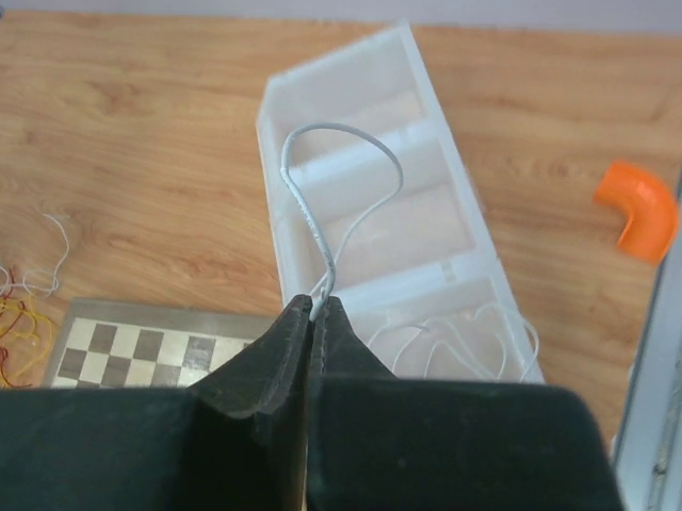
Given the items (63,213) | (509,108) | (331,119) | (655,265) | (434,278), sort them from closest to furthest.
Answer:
(434,278) → (655,265) → (509,108) → (331,119) → (63,213)

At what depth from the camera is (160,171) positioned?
0.562 metres

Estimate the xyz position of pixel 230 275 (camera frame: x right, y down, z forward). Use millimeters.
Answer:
(-115, 20, 476)

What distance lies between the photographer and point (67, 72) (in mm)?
706

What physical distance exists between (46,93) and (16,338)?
1.317ft

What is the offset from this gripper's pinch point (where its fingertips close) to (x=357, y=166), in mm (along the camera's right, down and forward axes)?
(23, -91, 229)

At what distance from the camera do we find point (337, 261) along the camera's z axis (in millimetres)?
438

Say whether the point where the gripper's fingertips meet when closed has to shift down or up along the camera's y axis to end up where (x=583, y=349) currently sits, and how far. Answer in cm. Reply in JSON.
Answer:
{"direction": "down", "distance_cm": 5.5}

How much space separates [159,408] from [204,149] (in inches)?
21.95

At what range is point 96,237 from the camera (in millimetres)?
559

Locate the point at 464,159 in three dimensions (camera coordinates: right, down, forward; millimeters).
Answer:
(117, -92, 437)

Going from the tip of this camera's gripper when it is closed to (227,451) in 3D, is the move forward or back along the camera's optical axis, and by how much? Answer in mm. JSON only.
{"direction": "back", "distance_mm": 100}

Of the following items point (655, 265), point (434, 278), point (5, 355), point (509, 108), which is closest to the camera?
point (434, 278)

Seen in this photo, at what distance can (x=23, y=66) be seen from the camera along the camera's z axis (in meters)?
0.756

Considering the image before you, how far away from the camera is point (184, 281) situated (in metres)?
0.492

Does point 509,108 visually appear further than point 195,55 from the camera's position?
No

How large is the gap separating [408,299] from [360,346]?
0.757 ft

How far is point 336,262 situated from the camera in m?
0.437

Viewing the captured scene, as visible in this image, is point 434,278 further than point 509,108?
No

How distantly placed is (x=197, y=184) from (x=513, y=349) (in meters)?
0.395

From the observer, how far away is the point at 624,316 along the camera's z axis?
349mm

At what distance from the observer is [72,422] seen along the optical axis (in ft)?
0.104

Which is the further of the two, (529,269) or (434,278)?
(529,269)

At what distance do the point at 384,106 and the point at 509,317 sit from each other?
0.278m

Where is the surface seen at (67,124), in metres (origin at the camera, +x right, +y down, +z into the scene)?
(-0.405, -0.195, 0.661)

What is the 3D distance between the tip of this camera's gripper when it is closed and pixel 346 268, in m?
0.284

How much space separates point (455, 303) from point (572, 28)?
11.99 inches
